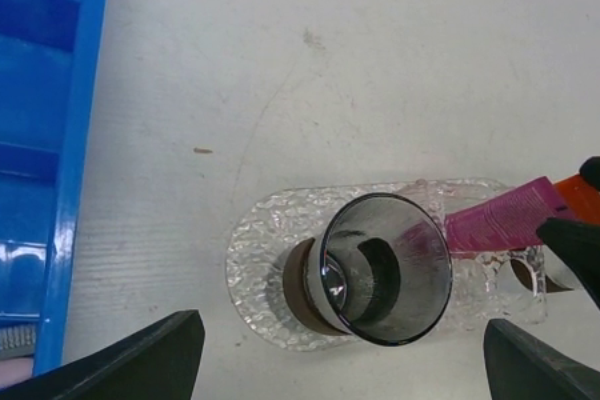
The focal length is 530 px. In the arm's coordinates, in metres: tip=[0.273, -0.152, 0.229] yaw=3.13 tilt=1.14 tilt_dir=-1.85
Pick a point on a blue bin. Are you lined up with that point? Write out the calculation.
Blue bin: pixel (19, 4)
Spot straight below the gripper: (185, 345)
Gap right in the image ≈ -0.107 m
Gap up in the image ≈ 0.174 m
Image right, in the arm's axes = (cos(yaw), sin(yaw)) = (cos(3.13), sin(3.13)) = (-1.000, 0.012)
Image up, in the arm's axes = (-sin(yaw), cos(yaw)) = (-0.012, -1.000)
Move = gap right × image right + gap up × image up = -0.107 × (-1.000, 0.012) + 0.174 × (-0.012, -1.000) = (0.105, -0.175) m
Target = tip + move = (0.273, -0.152) + (0.105, -0.175) = (0.378, -0.327) m
Distance to move = √(0.105² + (-0.175)²) = 0.204 m
Lined up (within 0.02 m)? 0.204 ≥ 0.02, so no
